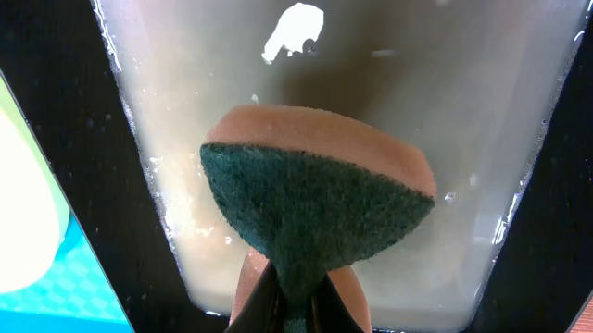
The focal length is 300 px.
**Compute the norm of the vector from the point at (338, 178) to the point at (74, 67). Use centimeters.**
10.6 cm.

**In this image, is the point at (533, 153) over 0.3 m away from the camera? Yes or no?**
No.

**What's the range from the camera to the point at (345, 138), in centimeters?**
7.4 cm.

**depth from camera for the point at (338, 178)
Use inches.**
2.7 in.

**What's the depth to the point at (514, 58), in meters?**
0.105 m.

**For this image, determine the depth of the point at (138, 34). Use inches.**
4.6 in.

